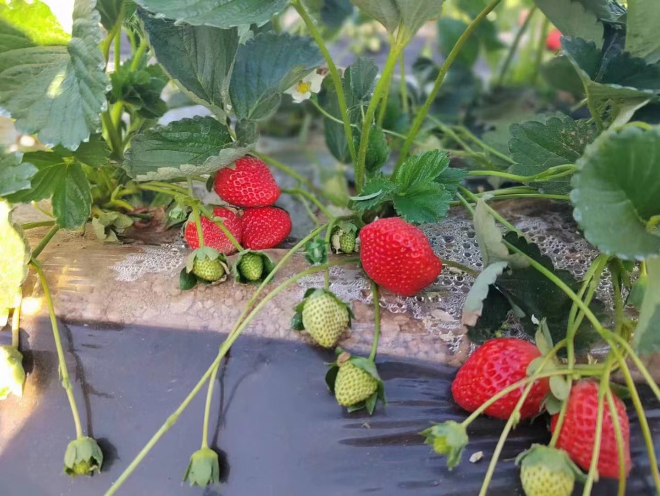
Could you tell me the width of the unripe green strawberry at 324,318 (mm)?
21 mm.
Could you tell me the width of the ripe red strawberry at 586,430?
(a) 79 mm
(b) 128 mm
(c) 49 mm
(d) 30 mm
(d) 30 mm
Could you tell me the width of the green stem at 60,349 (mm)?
2 mm.
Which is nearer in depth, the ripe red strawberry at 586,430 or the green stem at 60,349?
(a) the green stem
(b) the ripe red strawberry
(b) the ripe red strawberry
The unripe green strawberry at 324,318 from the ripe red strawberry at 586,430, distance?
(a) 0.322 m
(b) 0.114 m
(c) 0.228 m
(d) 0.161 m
(b) 0.114 m
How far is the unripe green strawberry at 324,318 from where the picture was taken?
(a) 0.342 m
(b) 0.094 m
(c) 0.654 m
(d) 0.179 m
(a) 0.342 m
